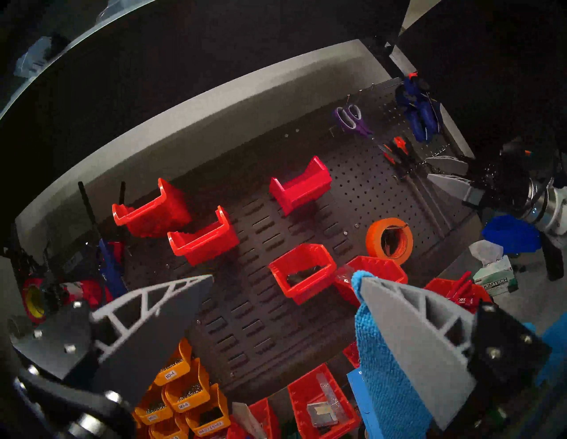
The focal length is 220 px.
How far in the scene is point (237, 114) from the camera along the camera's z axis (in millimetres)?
686

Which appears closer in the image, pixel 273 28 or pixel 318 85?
pixel 273 28

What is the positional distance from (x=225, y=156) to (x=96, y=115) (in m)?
0.32

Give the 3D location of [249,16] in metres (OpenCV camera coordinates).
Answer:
(-0.070, -0.433, 0.386)

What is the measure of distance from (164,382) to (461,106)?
0.90 meters

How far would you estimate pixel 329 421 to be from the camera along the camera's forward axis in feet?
1.17

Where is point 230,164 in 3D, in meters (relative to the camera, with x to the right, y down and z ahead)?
(-0.134, -0.145, 0.547)

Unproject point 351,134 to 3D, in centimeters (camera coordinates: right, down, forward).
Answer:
(19.7, -24.4, 59.6)

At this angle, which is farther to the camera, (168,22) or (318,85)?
(318,85)

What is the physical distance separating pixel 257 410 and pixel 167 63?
0.79 metres

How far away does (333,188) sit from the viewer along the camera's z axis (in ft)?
1.86

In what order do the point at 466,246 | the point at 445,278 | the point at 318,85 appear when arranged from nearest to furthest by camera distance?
1. the point at 445,278
2. the point at 466,246
3. the point at 318,85

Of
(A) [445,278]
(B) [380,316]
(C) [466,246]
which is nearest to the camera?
(B) [380,316]

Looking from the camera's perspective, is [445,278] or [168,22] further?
[445,278]

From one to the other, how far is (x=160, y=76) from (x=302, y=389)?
2.533 ft

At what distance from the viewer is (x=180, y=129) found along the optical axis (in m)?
0.66

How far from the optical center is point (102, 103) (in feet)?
1.25

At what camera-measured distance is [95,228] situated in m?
0.39

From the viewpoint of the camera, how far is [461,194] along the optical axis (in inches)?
11.01

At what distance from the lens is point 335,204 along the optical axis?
561 millimetres

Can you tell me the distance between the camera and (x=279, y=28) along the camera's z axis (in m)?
0.46

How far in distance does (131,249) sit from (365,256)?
0.57 meters

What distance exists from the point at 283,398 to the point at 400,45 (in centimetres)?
91.7
